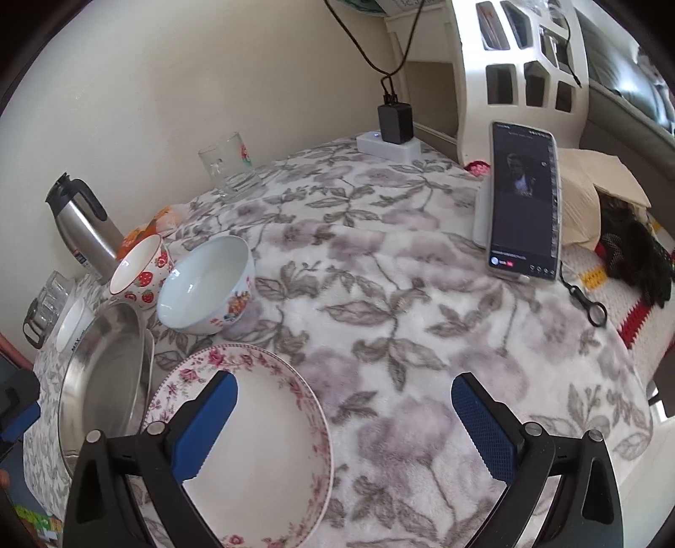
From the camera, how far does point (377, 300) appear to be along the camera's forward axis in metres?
0.224

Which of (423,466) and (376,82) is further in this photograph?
(376,82)

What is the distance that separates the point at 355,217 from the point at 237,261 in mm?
147

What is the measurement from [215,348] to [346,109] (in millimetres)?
568

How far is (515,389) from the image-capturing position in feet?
0.497

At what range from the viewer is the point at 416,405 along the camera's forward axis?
0.545 feet

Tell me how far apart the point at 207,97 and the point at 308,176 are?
1.062 feet

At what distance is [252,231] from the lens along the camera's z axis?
320 millimetres

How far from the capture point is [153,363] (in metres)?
0.240

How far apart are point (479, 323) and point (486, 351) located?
0.082 ft

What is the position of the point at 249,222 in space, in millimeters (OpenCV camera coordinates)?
(-136, -110, 355)

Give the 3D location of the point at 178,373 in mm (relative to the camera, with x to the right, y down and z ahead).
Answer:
(-150, 70, 195)

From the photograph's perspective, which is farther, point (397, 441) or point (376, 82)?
point (376, 82)

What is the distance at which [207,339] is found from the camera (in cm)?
24.4

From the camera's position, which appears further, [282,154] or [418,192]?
[282,154]

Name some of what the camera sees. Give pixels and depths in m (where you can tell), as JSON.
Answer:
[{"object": "power strip", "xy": [388, 146], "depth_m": 0.368}, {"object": "stand", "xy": [482, 214], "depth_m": 0.210}, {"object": "floral plate", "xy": [253, 443], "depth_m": 0.169}, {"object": "steel plate", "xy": [106, 380]}, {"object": "flowered cloth", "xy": [422, 316], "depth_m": 0.205}]

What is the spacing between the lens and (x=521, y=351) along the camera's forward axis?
0.547 ft

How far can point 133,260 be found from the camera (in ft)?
1.031
